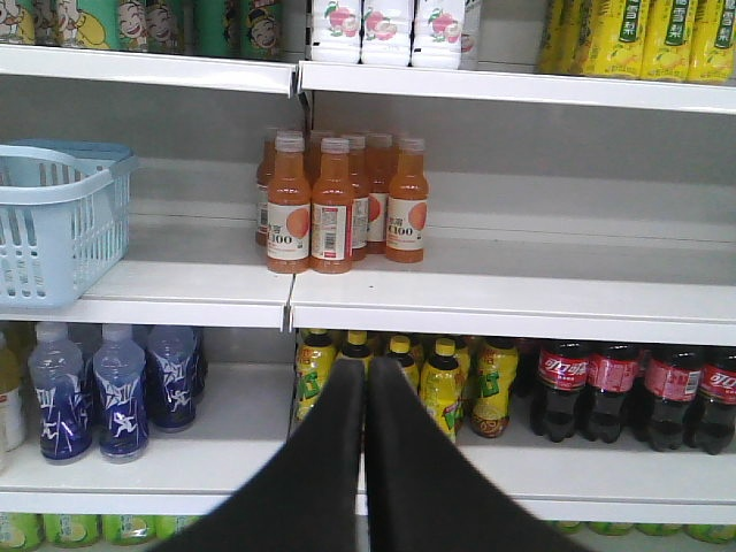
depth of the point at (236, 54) That's 92 cm.
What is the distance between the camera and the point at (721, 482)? 92 cm from the camera.
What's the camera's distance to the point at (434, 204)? I'd say 107 cm.
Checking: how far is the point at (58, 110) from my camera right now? Depth: 98 cm.
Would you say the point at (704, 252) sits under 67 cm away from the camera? no
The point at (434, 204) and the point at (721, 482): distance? approx 66 cm
